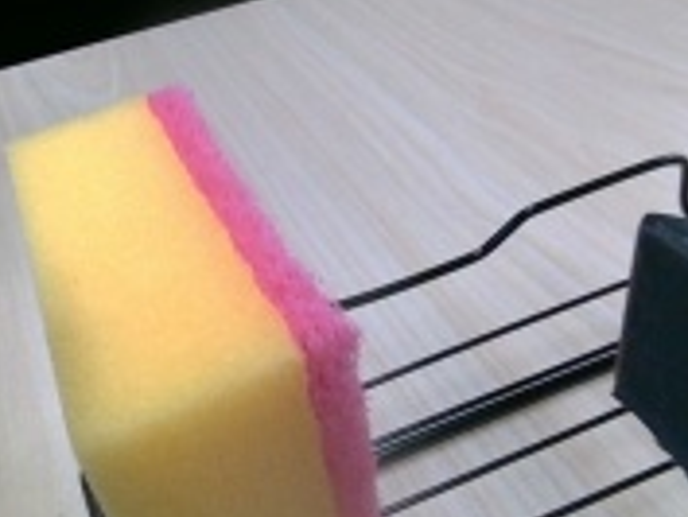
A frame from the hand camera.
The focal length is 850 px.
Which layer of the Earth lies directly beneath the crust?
The mantle
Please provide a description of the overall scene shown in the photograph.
A thick yellow sponge with a pink scouring layer stands at the left, beside a black wire rack. The rack is set against a pale surface with a wood-grain pattern. Part of a dark, block-like object is visible at the right edge.
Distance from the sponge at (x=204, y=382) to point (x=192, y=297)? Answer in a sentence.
The direct distance between point (x=192, y=297) and the sponge at (x=204, y=382) works out to 12 mm.
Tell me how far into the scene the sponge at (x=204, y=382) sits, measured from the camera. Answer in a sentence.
The range from the camera to the sponge at (x=204, y=382) is 82 mm.
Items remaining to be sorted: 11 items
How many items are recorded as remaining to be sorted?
There are 11 items remaining to be sorted.
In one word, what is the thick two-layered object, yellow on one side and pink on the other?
Sponge
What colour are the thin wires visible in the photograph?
The wires are black.
